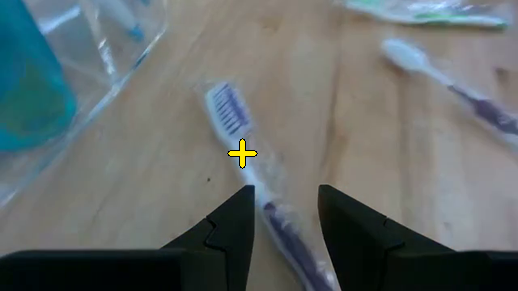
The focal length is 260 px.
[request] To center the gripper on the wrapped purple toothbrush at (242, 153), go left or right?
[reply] left
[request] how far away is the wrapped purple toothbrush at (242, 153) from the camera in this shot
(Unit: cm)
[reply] 12.9
